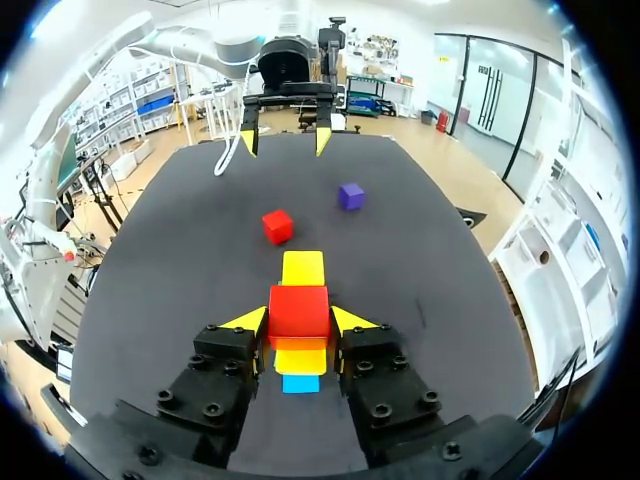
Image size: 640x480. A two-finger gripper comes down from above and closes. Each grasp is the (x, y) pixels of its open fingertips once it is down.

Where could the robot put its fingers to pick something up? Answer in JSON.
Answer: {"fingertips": [[260, 238], [295, 224]]}

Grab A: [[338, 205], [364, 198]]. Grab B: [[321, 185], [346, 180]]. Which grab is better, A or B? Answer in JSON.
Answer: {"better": "A", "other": "misses"}

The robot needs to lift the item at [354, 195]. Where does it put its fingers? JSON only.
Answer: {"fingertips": [[327, 195], [372, 206]]}

